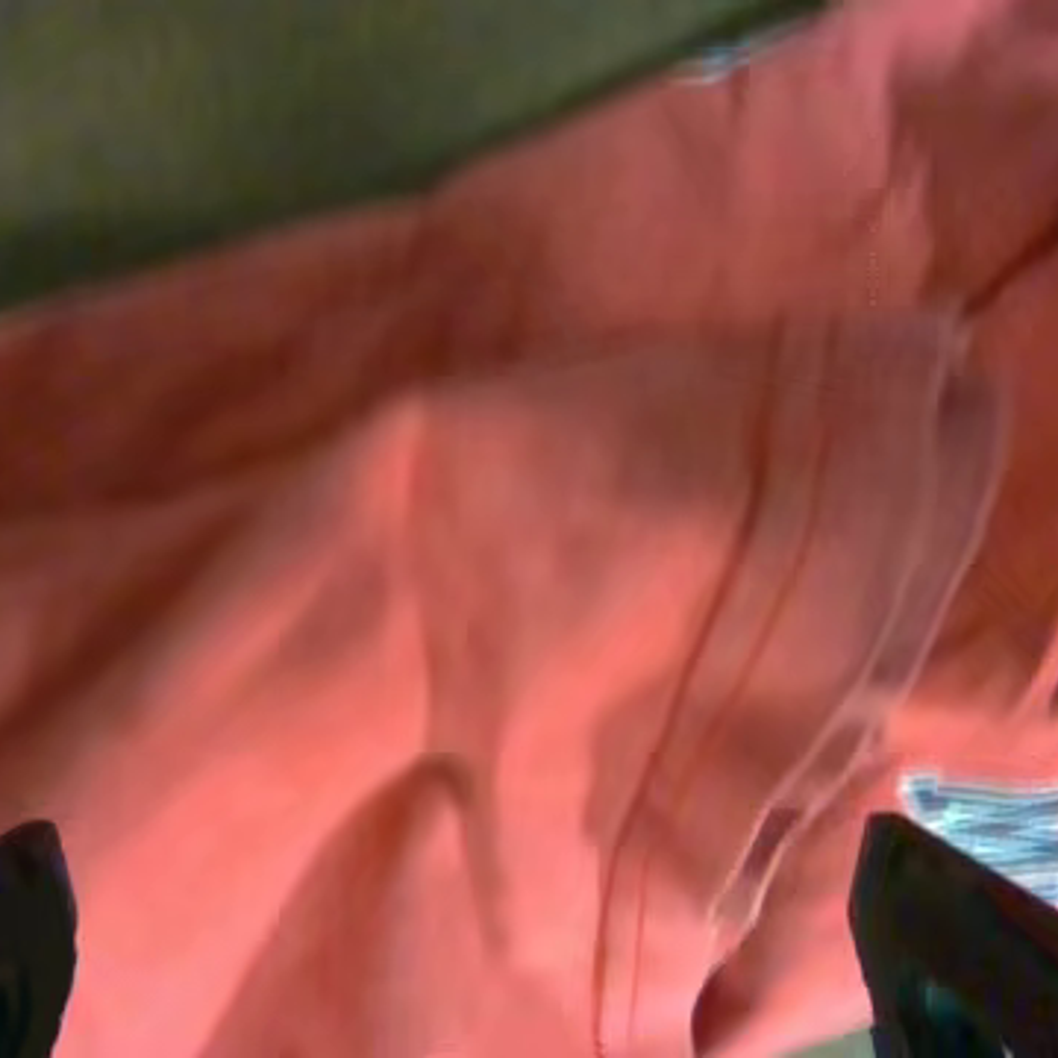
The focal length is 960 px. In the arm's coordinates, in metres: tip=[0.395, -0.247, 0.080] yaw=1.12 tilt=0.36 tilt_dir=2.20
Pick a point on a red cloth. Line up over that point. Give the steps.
Red cloth: at (392, 562)
Where the gripper would land: (393, 674)
Offset right in the image ≈ -0.001 m
Offset up in the image ≈ 0.020 m
Image right, in the arm's axes = (cos(yaw), sin(yaw)) = (cos(1.12), sin(1.12)) = (0.436, 0.900)
Image up, in the arm's axes = (-sin(yaw), cos(yaw)) = (-0.900, 0.436)
Move = offset right · image right + offset up · image up = -0.001 · (0.436, 0.900) + 0.020 · (-0.900, 0.436) = (-0.018, 0.008) m
New position = tip + move = (0.395, -0.247) + (-0.018, 0.008) = (0.377, -0.239) m
Distance to move = √((-0.018)² + 0.008²) = 0.01970 m
Lined up before the move (within 0.02 m)? 0.01970 < 0.02, so yes
